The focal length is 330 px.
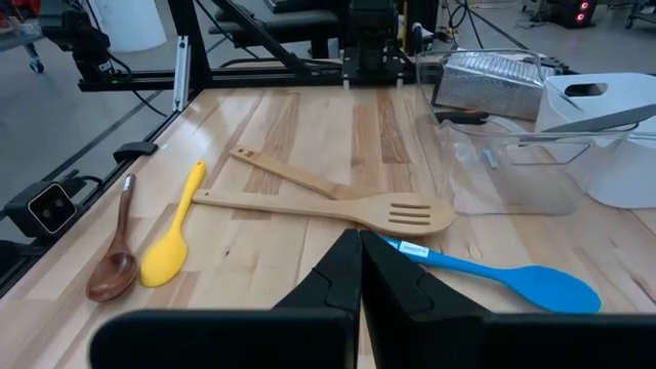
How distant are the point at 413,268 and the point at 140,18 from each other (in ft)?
14.206

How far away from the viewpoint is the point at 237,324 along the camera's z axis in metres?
0.035

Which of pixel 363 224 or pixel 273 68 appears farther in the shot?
pixel 273 68

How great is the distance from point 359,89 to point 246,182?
34.5cm

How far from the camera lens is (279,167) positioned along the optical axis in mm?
453

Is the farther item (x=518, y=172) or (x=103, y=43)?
(x=103, y=43)

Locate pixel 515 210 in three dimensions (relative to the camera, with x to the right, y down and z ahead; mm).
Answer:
(207, 27, 367)

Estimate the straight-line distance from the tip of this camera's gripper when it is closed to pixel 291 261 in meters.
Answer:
0.229

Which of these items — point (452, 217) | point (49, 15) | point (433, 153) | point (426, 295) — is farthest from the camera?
point (49, 15)

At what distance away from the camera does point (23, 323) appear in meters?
0.288

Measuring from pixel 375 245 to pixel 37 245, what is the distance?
427 mm

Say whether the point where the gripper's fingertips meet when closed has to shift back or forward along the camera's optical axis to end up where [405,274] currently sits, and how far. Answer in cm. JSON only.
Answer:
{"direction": "back", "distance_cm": 3.7}

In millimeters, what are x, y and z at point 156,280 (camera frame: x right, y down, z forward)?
(-163, 89, 313)

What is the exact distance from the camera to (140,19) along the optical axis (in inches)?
137.25

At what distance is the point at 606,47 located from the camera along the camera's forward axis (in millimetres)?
3374

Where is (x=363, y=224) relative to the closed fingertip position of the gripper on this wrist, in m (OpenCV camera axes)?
(0.027, 0.024, 0.250)

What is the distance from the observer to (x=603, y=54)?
3.220 m

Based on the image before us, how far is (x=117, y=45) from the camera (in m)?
3.576

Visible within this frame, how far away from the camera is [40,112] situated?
2.739 m

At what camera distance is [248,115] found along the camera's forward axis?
59.8 centimetres

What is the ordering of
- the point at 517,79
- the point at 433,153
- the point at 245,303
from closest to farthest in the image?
the point at 245,303 → the point at 433,153 → the point at 517,79

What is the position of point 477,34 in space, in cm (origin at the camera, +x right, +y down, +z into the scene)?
(166.1, -169.3, 369.5)

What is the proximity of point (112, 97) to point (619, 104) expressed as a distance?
3.473 m

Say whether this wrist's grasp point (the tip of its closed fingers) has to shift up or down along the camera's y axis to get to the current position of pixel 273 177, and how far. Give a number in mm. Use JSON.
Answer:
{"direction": "up", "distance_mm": 29}

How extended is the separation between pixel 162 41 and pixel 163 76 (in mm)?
3596

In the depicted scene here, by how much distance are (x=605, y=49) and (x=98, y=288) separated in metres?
4.496
